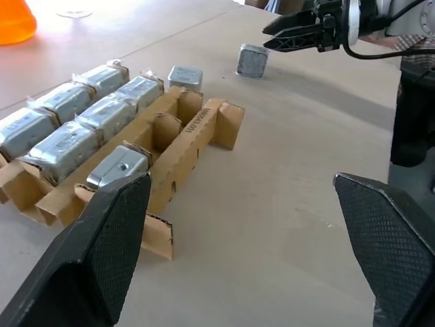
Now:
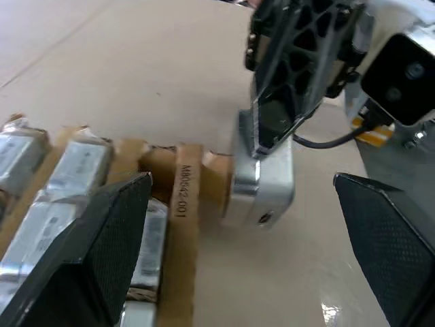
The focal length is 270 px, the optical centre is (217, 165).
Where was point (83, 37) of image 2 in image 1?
[181, 34]
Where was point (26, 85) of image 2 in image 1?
[132, 55]
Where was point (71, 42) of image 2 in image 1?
[171, 36]
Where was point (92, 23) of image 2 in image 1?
[192, 27]
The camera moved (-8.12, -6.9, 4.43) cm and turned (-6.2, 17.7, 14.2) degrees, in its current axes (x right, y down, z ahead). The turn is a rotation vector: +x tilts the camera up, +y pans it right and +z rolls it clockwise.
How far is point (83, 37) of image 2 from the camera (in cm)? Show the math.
Same point in image 1: (181, 34)
Lens distortion: small
Corrected for the turn = (181, 34) rotated by (6.2, -17.7, -14.2) degrees = (42, 4)
Disparity in x = 42 - 83 = -41 px
Pixels from centre = 42 - 217 = -175 px
Depth = (focal length · move right - pixels from centre · move ahead) / disparity = (270 · (-8.12) - (-175) · 4.43) / (-41) = (-2192.4 - (-775.25)) / (-41) = -1417.15 / (-41) = 34.6 cm
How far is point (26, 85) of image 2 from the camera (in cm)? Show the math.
Same point in image 1: (132, 55)
Lens distortion: small
Corrected for the turn = (132, 55) rotated by (6.2, -17.7, -14.2) degrees = (-18, 37)
Disparity in y = 37 - 85 = -48 px
Pixels from centre = 37 - 165 = -128 px
Depth = (focal length · move down - pixels from centre · move ahead) / disparity = (270 · (-6.9) - (-128) · 4.43) / (-48) = (-1863 - (-567.04)) / (-48) = -1295.96 / (-48) = 27.0 cm
